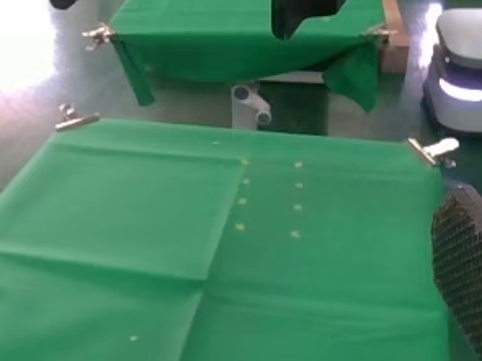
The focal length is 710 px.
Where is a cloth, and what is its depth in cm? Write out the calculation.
Position in the image: (190, 25)
Edge pixels: (113, 29), (376, 36)
Size in the image = sqrt((376 - 113)**2 + (36 - 29)**2) = 263 px
Real size ~ 51.0 cm
Depth = focal length * real size / size in the image = 710 * 51.0 / 263 = 137.7 cm
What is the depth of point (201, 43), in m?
1.405
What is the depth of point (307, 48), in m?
1.374
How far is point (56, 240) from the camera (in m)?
0.841
